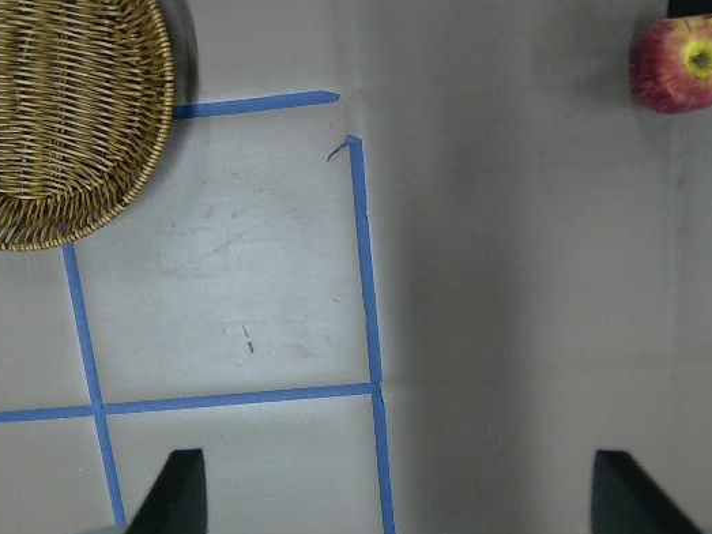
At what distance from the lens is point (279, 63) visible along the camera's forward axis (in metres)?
0.464

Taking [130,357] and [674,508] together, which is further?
[130,357]

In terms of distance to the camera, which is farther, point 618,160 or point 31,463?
point 31,463

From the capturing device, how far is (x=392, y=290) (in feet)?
1.648

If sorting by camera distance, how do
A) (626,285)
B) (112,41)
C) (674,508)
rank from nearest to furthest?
1. (674,508)
2. (112,41)
3. (626,285)

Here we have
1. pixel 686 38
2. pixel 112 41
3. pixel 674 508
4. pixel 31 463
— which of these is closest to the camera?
pixel 674 508

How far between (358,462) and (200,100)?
32.1 centimetres

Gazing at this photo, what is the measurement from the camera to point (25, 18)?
0.452 metres

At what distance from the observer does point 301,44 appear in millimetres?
461

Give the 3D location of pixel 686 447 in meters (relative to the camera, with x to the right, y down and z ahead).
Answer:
(0.274, 0.150, 0.531)

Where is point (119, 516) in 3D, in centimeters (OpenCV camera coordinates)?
(-20.8, 21.9, 54.8)

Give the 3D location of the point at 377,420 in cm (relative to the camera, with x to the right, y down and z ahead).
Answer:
(1.8, 12.7, 52.6)

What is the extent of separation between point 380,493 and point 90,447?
0.251 meters

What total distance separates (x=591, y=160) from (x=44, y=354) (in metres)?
0.463

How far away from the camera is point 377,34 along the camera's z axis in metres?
0.460

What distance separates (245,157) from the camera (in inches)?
18.87

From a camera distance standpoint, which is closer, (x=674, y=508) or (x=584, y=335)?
(x=674, y=508)

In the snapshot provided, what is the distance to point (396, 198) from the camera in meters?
0.486

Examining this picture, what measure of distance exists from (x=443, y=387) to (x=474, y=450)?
0.204ft

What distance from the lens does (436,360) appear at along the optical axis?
51.5 cm

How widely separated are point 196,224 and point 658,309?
14.57 inches

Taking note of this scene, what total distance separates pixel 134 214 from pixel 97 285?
0.219 ft

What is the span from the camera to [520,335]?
0.510m
